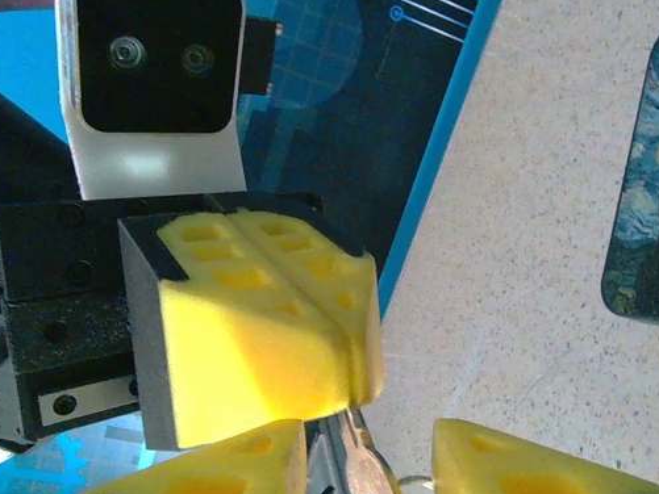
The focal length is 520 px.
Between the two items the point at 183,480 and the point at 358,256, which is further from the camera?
the point at 358,256

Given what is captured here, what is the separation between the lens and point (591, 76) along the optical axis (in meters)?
0.37

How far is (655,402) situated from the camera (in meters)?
0.25

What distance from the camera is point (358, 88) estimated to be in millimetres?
669

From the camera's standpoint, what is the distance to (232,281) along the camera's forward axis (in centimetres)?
10.6

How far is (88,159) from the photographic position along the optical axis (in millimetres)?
146

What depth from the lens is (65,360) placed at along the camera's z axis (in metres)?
0.14

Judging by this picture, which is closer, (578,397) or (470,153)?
(578,397)

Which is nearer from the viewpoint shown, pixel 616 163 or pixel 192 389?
pixel 192 389

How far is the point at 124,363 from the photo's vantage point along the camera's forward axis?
0.15 meters

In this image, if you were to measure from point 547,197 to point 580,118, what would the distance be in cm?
6.3

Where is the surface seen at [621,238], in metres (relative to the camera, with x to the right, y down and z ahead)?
(0.121, -0.004, 0.205)

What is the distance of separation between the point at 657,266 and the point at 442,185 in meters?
0.41

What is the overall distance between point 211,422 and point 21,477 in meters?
0.80

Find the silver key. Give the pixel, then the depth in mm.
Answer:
[374, 482], 91 mm

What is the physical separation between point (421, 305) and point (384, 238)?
0.19 meters

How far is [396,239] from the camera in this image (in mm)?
711

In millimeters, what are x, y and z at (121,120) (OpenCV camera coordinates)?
(-57, -35, 144)
